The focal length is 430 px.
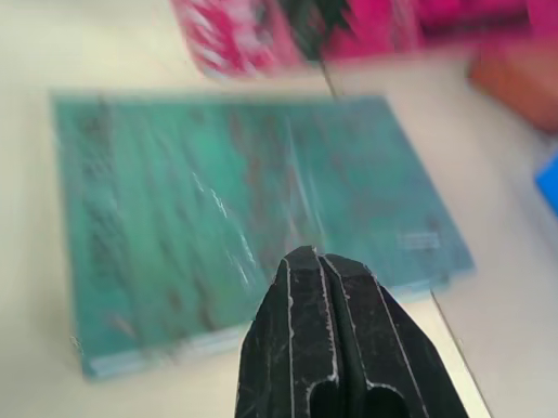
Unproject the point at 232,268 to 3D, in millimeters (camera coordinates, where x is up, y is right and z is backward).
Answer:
(-33, -26, -242)

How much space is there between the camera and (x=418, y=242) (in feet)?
0.955

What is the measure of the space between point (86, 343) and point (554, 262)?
36.7 cm

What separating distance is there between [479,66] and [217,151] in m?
0.296

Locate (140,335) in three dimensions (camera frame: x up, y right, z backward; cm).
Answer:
(-6.2, -6.7, -20.8)

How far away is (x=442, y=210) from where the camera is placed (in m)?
0.314

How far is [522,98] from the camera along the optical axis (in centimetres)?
41.6

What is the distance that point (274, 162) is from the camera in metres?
0.291

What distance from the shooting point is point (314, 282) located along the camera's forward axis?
0.074 m

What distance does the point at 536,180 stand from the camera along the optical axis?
39.3cm

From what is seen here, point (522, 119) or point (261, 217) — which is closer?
point (261, 217)

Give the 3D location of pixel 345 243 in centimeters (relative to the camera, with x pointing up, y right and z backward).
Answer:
(-2.2, 4.2, -27.3)

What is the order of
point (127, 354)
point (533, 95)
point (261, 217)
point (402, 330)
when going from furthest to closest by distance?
point (533, 95) > point (261, 217) > point (127, 354) > point (402, 330)

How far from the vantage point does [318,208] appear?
28.2 centimetres

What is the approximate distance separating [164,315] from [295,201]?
11.0 centimetres

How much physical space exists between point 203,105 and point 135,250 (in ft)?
0.388

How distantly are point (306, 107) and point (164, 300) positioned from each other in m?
0.185

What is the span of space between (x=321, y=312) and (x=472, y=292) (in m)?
0.290

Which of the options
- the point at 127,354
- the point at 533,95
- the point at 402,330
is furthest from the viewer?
the point at 533,95

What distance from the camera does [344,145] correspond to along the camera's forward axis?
32.1 centimetres

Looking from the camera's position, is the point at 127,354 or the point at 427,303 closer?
the point at 127,354

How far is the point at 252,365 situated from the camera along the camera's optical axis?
0.209ft

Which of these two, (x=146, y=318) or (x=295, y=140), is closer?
(x=146, y=318)
